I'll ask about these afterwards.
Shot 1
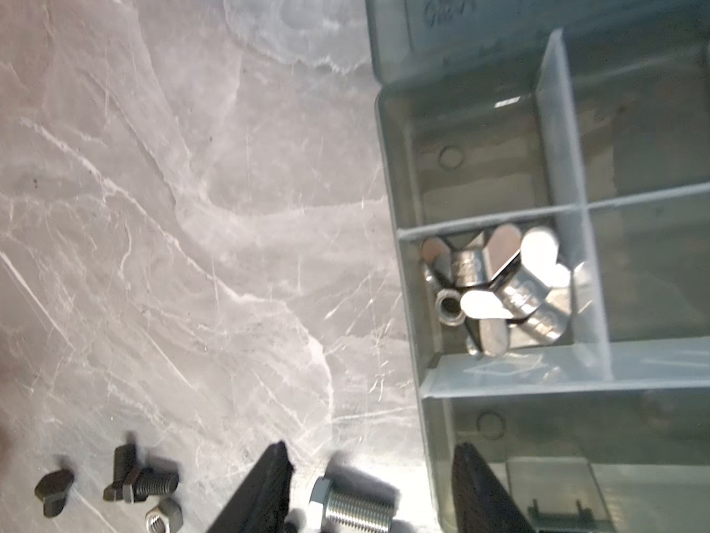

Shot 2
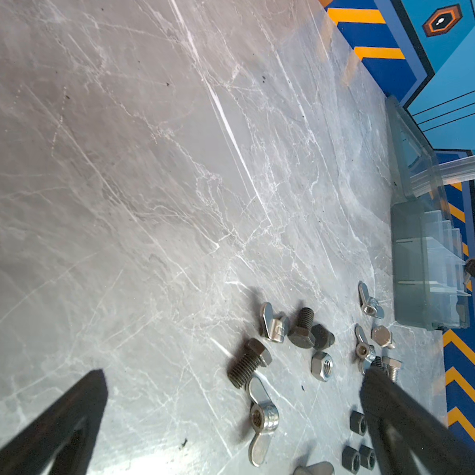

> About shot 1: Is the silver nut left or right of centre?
left
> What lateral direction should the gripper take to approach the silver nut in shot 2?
right
